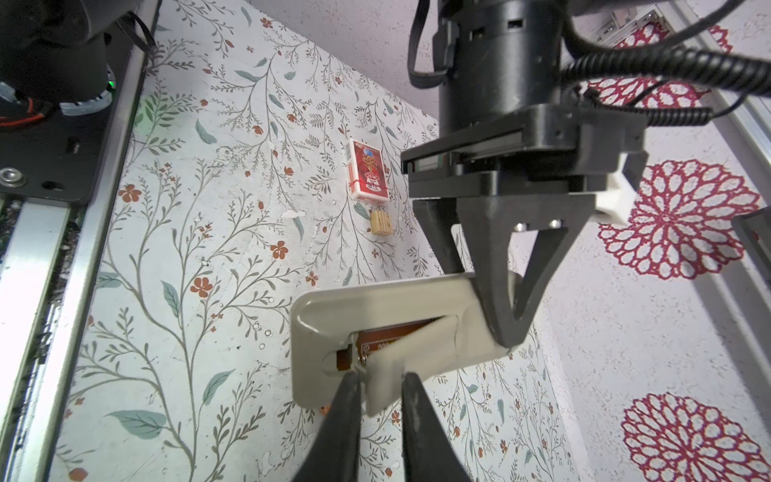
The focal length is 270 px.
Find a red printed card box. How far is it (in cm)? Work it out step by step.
Position in the image: (367, 173)
Edges: (364, 143), (370, 202)
Apparent size = √((370 - 364)² + (202 - 143)²) = 59 px
True size ≈ 9.2 cm
Depth = focal length × true size / apparent size = 270 × 9.2 / 59 = 42.1 cm
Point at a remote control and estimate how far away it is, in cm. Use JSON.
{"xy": [375, 321], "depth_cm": 11.3}
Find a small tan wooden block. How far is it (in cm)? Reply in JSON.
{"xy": [382, 223], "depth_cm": 39.1}
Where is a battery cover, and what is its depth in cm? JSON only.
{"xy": [400, 358], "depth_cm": 11.2}
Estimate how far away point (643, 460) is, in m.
0.49
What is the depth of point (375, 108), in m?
0.51
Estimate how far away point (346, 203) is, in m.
0.38
